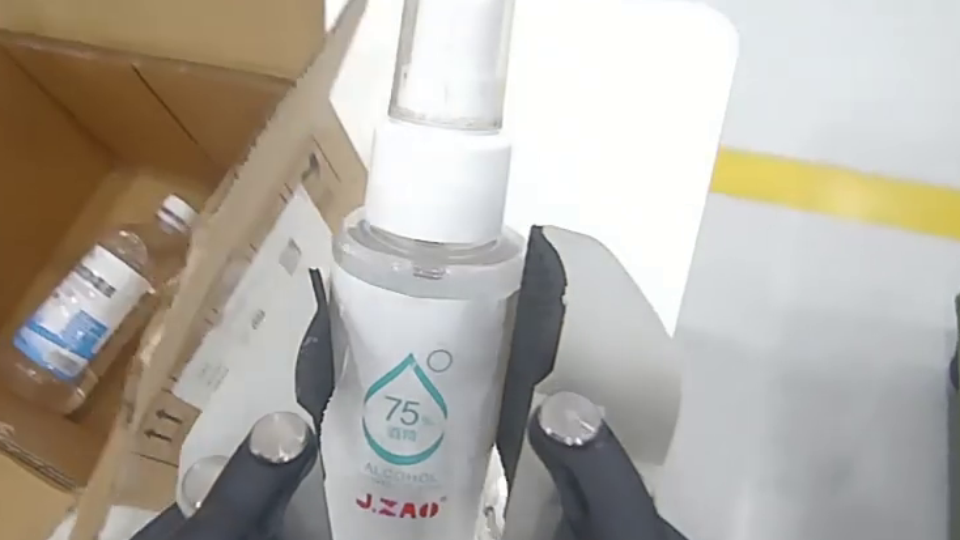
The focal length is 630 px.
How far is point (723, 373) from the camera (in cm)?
97.6
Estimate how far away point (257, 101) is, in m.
0.39
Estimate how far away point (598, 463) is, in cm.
8.2
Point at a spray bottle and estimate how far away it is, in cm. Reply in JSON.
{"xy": [428, 267], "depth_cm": 10.9}
